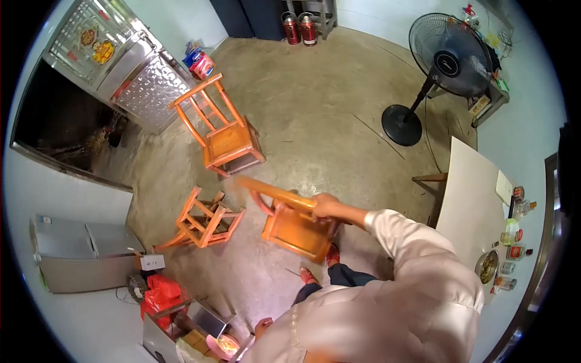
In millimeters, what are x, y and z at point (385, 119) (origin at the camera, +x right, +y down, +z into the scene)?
(793, -424, 1354)

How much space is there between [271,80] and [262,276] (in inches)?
64.83

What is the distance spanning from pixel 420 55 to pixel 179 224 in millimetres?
1755

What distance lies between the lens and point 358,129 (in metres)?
1.403

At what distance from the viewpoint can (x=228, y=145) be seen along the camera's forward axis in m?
1.208

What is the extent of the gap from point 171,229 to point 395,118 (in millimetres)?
2258

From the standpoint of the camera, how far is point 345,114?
4.782ft

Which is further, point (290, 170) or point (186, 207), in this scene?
point (290, 170)

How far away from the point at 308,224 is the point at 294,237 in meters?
0.117

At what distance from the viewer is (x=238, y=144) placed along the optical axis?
120.6cm

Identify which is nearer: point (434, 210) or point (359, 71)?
point (434, 210)

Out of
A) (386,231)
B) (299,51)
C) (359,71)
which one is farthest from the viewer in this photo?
(299,51)

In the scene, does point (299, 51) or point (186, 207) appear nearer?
point (186, 207)

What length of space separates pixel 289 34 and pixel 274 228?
200.0 cm

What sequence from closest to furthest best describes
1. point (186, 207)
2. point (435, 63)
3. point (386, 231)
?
1. point (386, 231)
2. point (435, 63)
3. point (186, 207)

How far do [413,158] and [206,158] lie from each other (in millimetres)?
1598

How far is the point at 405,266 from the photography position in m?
0.213

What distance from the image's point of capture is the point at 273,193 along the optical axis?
61.9 centimetres

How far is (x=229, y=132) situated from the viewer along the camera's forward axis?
1244mm

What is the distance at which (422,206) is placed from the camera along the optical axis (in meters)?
1.151

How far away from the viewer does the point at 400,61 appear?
1443 mm

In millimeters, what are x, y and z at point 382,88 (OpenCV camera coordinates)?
(833, -730, 1392)

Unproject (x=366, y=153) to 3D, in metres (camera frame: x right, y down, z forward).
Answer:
(0.601, -0.131, 1.355)
